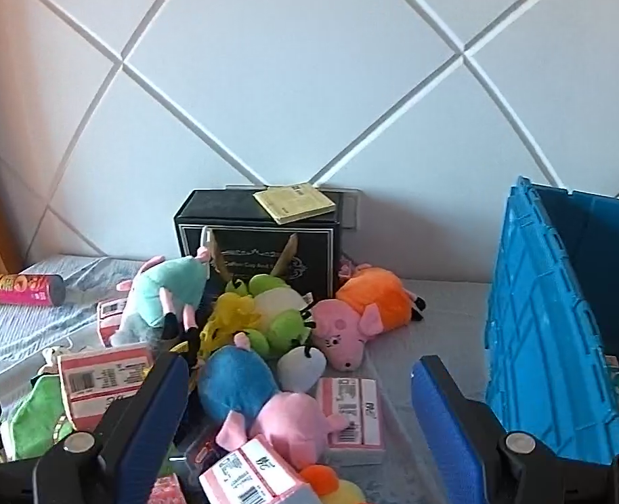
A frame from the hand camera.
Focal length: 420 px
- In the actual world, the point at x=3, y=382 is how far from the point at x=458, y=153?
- about 91.4 cm
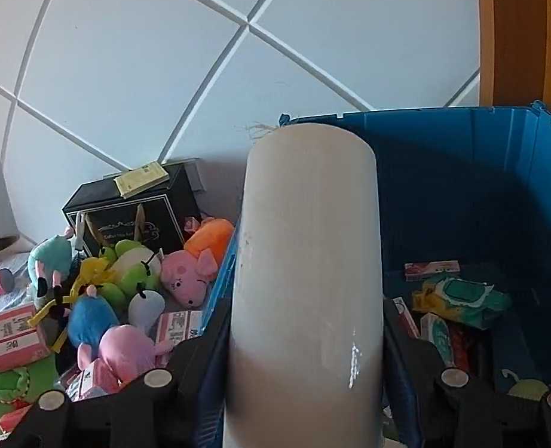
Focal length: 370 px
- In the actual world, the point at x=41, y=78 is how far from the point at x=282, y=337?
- about 88.6 cm
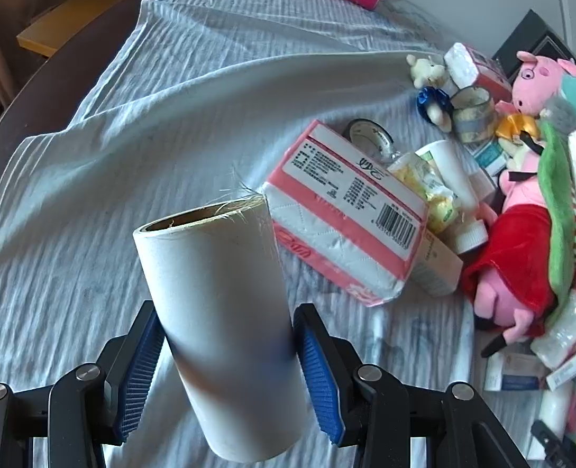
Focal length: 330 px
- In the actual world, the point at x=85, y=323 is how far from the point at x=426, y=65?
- about 46.8 cm
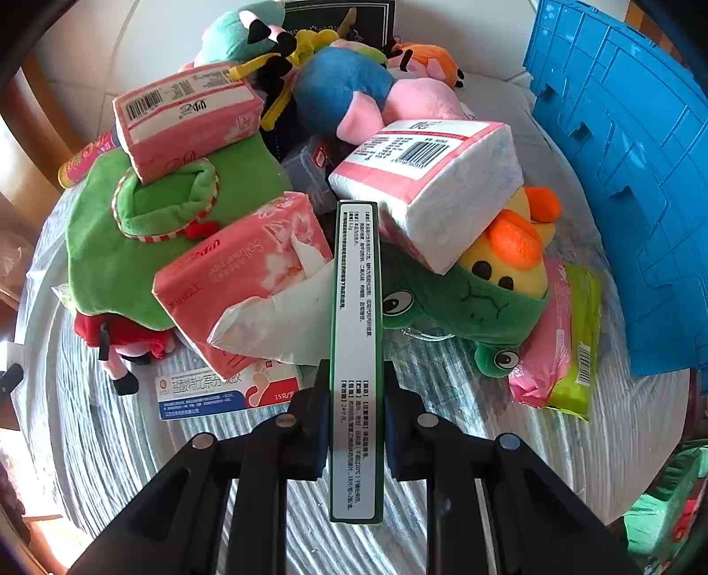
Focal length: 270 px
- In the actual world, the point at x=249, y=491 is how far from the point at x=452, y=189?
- about 14.3 cm
